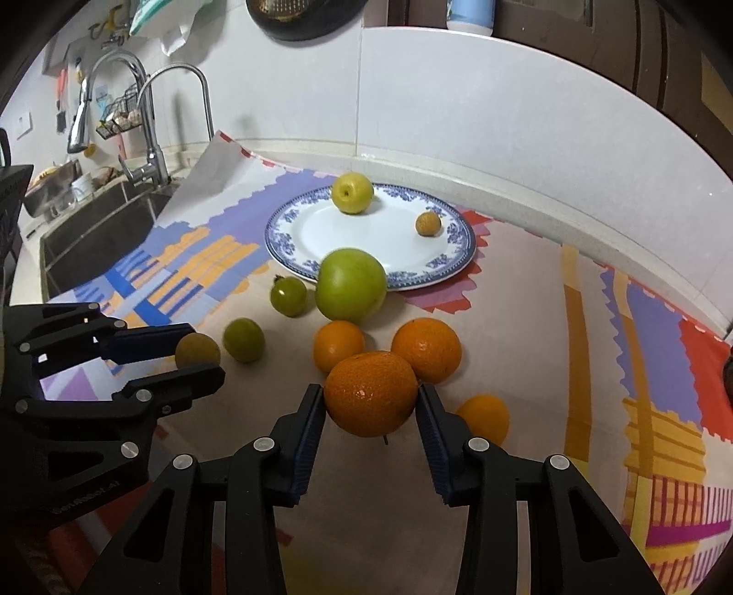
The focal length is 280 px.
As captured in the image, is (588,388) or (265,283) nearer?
(588,388)

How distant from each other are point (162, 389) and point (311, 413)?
0.222 ft

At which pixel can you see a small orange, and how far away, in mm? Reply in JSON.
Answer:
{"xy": [484, 419], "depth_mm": 130}

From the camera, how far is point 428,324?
16.0cm

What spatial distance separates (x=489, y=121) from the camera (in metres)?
0.257

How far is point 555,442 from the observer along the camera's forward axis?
0.469 feet

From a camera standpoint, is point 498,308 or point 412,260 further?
point 412,260

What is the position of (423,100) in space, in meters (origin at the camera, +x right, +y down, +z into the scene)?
(0.066, -0.269, 0.273)

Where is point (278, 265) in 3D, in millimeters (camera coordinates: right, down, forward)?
(-86, -46, 250)

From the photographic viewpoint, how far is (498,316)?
21.9cm

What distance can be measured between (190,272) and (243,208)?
13.7 cm

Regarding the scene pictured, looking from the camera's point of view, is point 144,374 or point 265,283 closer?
point 144,374

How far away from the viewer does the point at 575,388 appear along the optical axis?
17.1cm

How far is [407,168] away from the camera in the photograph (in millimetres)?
341

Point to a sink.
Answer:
(92, 229)

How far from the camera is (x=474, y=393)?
0.559 ft

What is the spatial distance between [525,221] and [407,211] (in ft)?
0.503

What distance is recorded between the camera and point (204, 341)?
0.131 metres

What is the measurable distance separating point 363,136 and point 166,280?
12.46 inches
